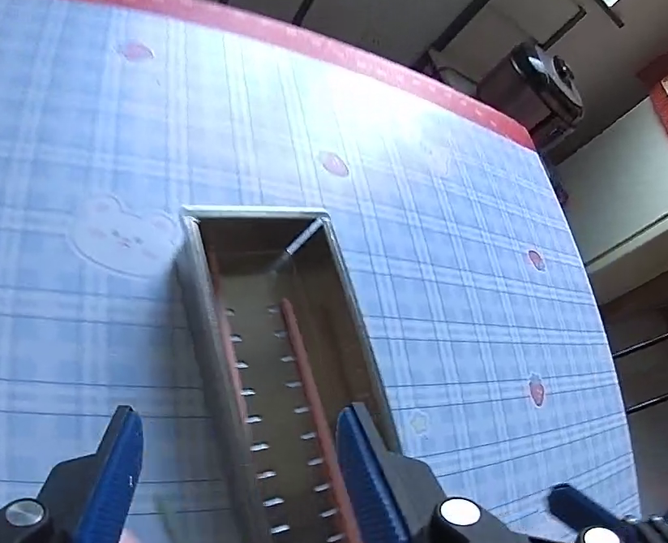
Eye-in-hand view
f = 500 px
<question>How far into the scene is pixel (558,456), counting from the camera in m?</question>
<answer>0.409 m.</answer>
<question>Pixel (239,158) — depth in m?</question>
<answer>0.345 m.</answer>
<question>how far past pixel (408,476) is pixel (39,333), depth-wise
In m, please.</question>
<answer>0.126 m.</answer>
